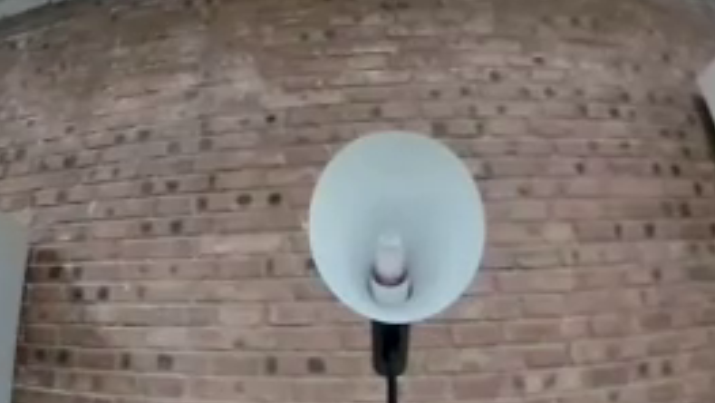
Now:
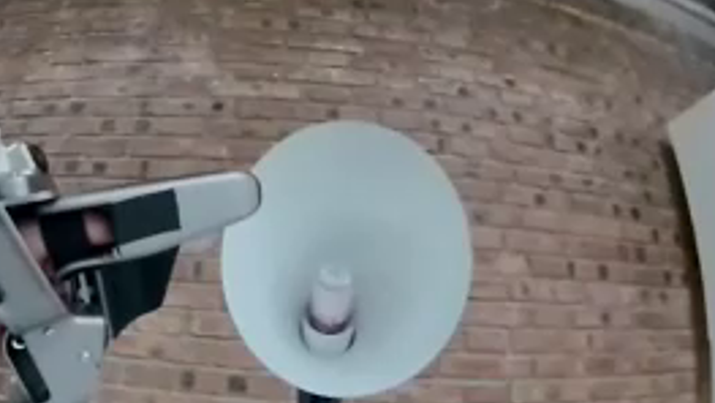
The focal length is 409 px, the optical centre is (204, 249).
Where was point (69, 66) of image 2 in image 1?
[131, 98]
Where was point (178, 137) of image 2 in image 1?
[238, 151]
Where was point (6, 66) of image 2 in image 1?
[74, 104]
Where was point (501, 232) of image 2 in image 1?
[546, 203]
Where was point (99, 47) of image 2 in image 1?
[156, 78]
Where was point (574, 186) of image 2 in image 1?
[612, 151]
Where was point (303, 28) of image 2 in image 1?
[338, 37]
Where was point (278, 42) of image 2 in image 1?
[318, 52]
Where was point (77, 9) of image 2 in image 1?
[130, 45]
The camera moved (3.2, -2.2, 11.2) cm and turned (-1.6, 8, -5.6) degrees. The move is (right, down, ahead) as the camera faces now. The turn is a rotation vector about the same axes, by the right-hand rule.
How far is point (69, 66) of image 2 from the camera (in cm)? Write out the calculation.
Match in image 1: (131, 98)
Lens distortion: too large to triangulate
Depth by eye ≈ 107.6 cm
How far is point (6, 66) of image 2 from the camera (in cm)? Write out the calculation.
Match in image 1: (74, 104)
Lens distortion: too large to triangulate
Depth by eye ≈ 109.9 cm
